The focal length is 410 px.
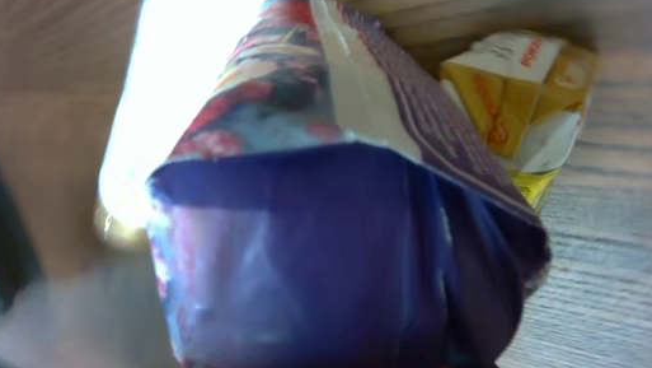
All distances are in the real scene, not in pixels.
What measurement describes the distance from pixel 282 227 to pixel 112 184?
0.206m

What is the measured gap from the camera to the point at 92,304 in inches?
17.18

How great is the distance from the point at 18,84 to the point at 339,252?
38.1 cm

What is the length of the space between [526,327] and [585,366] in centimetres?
2.8

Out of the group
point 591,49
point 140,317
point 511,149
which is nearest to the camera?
point 511,149

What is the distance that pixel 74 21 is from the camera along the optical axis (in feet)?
0.890

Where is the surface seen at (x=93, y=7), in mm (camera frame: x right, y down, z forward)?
(-141, -108, 255)

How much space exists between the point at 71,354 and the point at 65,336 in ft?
0.091

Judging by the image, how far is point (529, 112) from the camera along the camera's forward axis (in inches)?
3.80

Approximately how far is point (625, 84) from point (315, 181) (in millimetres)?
127

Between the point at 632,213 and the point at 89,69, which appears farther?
the point at 89,69

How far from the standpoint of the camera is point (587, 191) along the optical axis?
0.150 meters

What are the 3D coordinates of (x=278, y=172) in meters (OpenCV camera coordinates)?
(-0.007, -0.002, 0.062)

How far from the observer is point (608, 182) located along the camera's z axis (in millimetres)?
144

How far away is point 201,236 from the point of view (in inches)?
2.44

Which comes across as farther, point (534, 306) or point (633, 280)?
point (534, 306)

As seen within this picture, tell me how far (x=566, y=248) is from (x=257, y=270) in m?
0.149

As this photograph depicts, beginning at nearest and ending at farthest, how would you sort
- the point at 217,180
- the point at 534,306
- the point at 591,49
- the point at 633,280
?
the point at 217,180
the point at 591,49
the point at 633,280
the point at 534,306

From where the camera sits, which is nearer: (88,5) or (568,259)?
(568,259)

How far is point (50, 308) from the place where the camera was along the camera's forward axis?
50.3 centimetres

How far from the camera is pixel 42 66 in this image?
0.310 m

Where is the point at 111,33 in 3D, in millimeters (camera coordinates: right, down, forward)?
(-131, -92, 256)

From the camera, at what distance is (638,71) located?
127 mm
